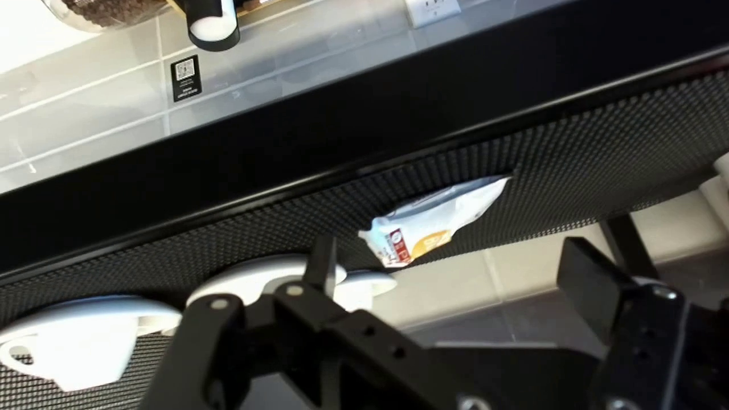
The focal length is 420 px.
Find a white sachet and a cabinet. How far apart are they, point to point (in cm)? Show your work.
White sachet: pixel (441, 220), depth ≈ 23.4 cm
Cabinet: pixel (342, 122), depth ≈ 19.5 cm
Difference in the image plane ≈ 7.1 cm
Depth difference = 23.4 - 19.5 = 3.9 cm
Straight-line distance = √(difference in the image plane² + depth difference²) = √(7.1² + 3.9²) = 8.1 cm
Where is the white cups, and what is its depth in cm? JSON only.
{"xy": [93, 352], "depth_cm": 28.3}
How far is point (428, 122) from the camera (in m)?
0.187
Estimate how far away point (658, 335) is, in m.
0.090
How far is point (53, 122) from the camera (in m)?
0.719
